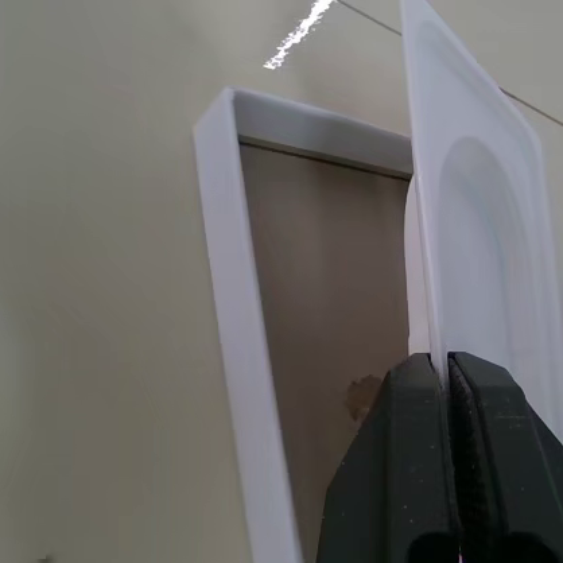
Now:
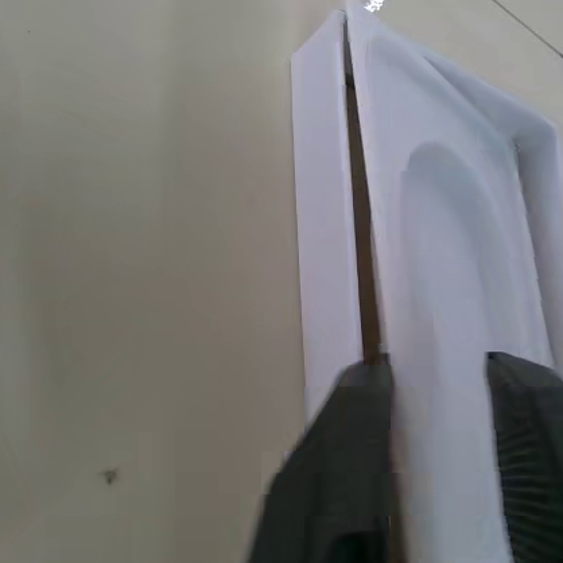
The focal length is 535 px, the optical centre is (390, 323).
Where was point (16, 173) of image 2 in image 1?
out of view
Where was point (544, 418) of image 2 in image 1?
on the gripper
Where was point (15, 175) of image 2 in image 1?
out of view
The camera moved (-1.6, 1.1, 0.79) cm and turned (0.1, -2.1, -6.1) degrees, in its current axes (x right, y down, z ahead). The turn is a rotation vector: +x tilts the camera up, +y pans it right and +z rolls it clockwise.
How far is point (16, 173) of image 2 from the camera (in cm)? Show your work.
In image 1: out of view, so can't triangulate
Estimated depth: about 9.3 cm
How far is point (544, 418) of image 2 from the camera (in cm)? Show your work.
In image 1: it moves with the camera, so can't triangulate
Estimated depth: about 7.1 cm
